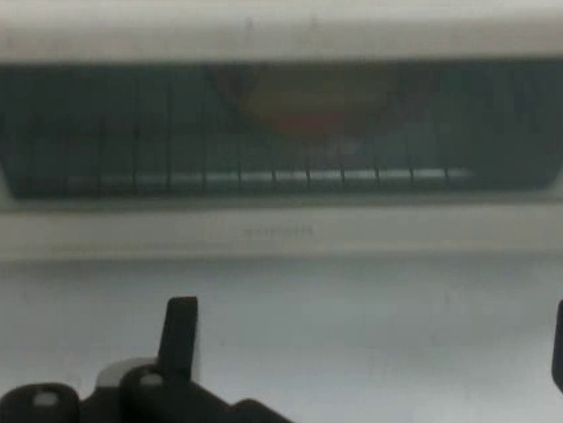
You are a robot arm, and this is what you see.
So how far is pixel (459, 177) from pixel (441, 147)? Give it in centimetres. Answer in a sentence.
The vector from pixel (459, 177) to pixel (441, 147) has a length of 2.2 cm.
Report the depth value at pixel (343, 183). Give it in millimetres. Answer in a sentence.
From the viewpoint of this photo, pixel (343, 183) is 499 mm away.
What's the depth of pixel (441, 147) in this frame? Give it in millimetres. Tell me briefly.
The distance between the lens and pixel (441, 147) is 494 mm.
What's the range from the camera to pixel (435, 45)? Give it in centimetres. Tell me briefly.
Pixel (435, 45) is at a depth of 30.6 cm.
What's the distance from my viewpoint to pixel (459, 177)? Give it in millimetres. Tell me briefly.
Pixel (459, 177) appears at a camera distance of 500 mm.
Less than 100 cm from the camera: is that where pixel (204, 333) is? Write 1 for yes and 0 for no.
1
